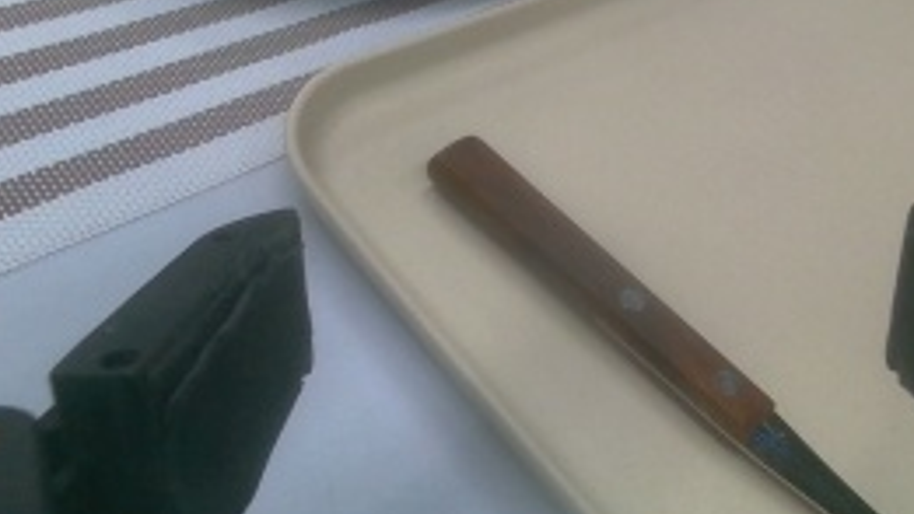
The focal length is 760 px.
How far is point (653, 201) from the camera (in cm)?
20.9
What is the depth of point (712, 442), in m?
0.164
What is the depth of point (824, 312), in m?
0.194
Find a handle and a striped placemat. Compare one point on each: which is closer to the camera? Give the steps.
Handle: pixel (471, 173), depth ≈ 18.9 cm
Striped placemat: pixel (54, 50), depth ≈ 21.0 cm
Compare the depths: 18.9 < 21.0
Closer: handle
